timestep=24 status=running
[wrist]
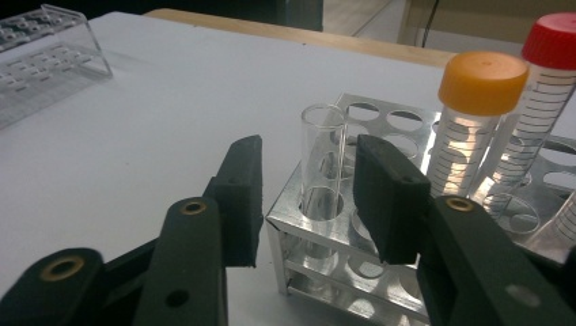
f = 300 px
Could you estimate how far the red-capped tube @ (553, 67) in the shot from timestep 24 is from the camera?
92 mm.
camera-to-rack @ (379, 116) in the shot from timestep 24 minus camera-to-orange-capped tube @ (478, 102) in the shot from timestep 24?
82 mm.
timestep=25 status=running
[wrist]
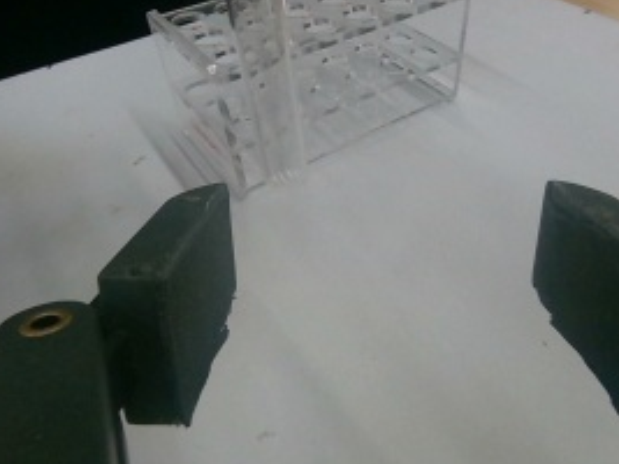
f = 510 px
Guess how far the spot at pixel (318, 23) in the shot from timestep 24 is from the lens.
1962 mm.
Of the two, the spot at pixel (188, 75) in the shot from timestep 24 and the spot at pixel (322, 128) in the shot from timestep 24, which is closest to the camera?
The spot at pixel (322, 128) in the shot from timestep 24.
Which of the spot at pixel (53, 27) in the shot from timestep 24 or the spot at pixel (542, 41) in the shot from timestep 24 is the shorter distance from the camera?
The spot at pixel (542, 41) in the shot from timestep 24.
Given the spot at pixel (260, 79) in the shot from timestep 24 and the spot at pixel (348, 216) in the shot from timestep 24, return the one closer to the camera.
The spot at pixel (348, 216) in the shot from timestep 24.
